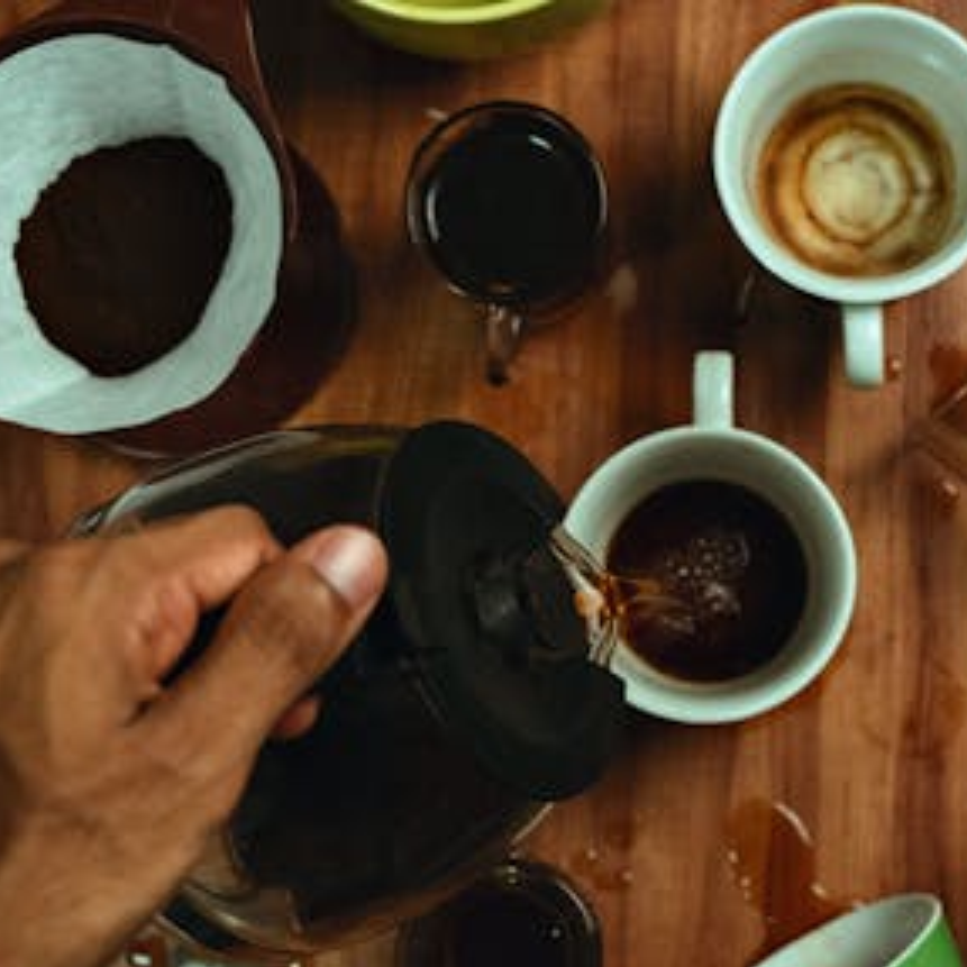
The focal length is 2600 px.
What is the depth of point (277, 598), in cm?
57.0
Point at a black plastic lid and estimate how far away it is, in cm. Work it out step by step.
Position in the image: (496, 611)
Opposite edges: (426, 426), (567, 796)
Size in the image = √((567 - 426)² + (796 - 426)²) = 396 px
True size ≈ 9.2 cm
Depth = focal length × true size / size in the image = 2600 × 9.2 / 396 = 60.4 cm
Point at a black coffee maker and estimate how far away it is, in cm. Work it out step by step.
Position in the image: (402, 692)
Opposite edges: (348, 941), (456, 422)
Size in the image = √((456 - 348)² + (941 - 422)²) = 530 px
True size ≈ 12.6 cm
Depth = focal length × true size / size in the image = 2600 × 12.6 / 530 = 61.8 cm
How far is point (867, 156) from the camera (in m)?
0.76
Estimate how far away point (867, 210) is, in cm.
76.1
